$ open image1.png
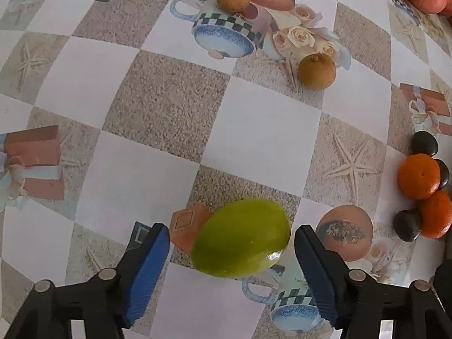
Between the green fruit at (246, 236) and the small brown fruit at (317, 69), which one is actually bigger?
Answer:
The green fruit.
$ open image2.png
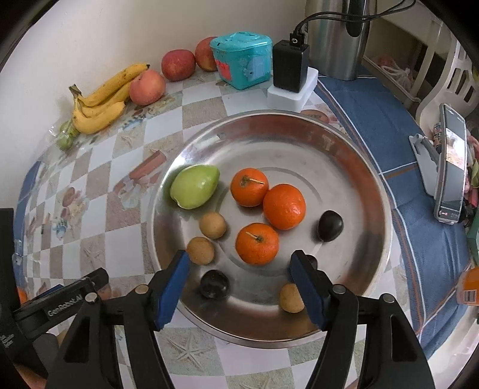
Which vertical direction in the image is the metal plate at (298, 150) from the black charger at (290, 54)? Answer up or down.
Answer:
Down.
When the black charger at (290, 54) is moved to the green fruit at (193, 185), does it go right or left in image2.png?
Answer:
Left.
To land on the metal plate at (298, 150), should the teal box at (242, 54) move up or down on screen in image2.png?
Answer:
Down.
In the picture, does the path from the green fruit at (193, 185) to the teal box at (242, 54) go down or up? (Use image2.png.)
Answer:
Up.
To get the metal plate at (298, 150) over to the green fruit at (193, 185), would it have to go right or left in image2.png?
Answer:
Left.
